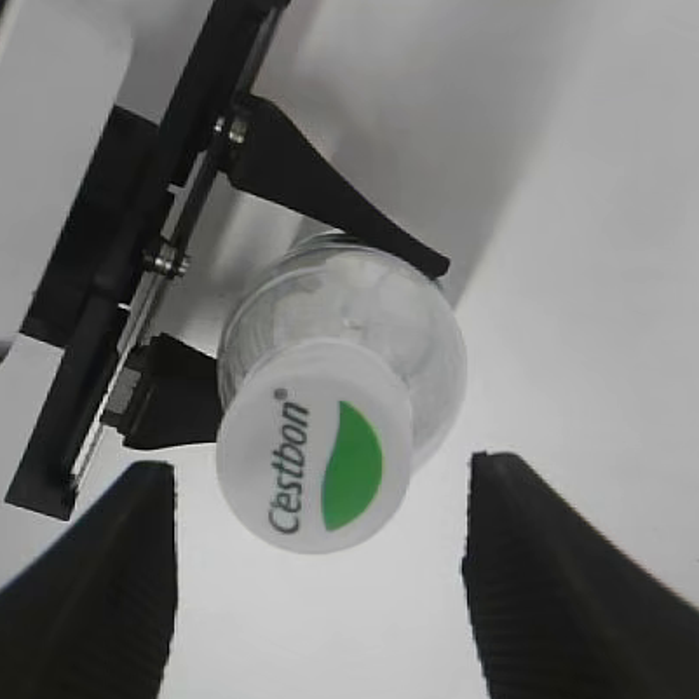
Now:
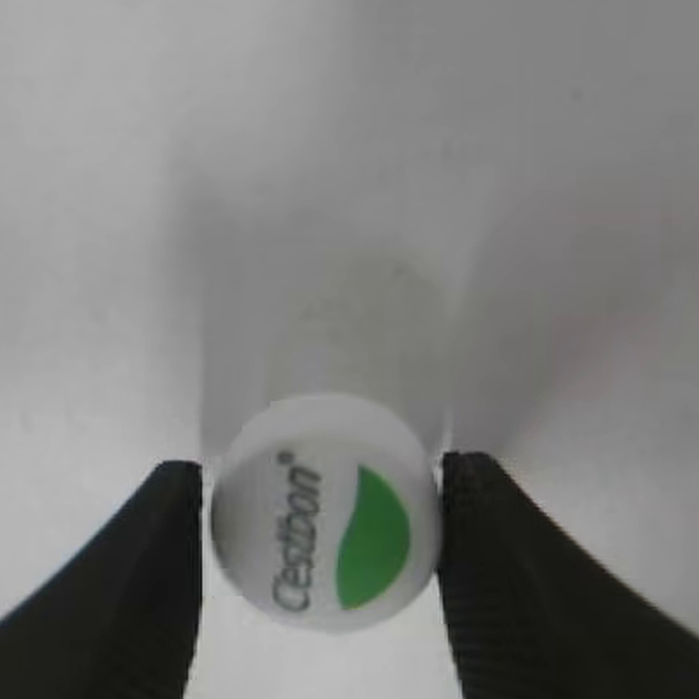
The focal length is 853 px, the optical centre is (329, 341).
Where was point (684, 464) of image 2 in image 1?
out of view
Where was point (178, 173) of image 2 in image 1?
out of view
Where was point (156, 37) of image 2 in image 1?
out of view
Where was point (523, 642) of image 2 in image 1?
on the gripper
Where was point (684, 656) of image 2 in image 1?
on the gripper
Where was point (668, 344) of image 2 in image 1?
out of view
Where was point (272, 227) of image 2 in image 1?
out of view
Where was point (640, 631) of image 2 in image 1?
on the gripper
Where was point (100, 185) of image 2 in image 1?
out of view
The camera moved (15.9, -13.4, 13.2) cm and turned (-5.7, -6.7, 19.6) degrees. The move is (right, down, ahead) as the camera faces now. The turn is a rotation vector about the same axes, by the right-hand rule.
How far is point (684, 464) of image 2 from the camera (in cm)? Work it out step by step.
In image 1: out of view, so can't triangulate
Estimated depth ≈ 12.0 cm
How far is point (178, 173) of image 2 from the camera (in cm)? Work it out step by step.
In image 1: out of view, so can't triangulate
Estimated depth ≈ 11.4 cm
